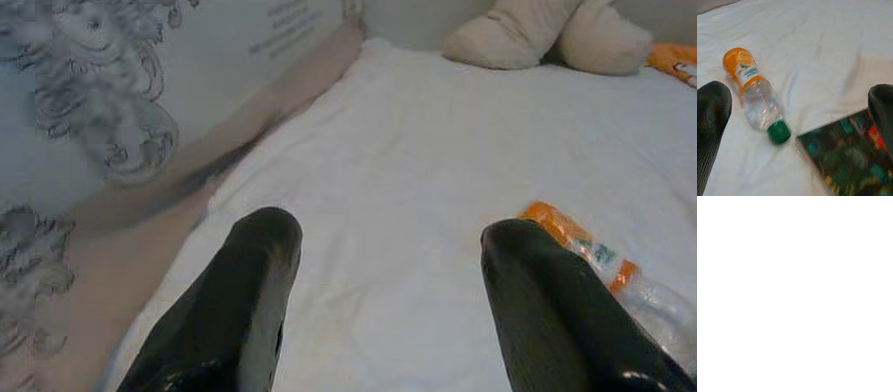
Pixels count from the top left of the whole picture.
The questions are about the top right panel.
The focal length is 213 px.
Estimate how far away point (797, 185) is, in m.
0.253
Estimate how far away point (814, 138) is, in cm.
28.7
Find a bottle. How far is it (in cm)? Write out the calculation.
Pixel: (754, 95)
Endpoints: (741, 104), (772, 88)
Apparent size = √((772 − 741)² + (104 − 88)²) = 35 px
Real size ≈ 5.7 cm
Distance = focal length × real size ÷ apparent size = 213 × 5.7 ÷ 35 = 34.7 cm
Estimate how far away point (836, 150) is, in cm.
27.2
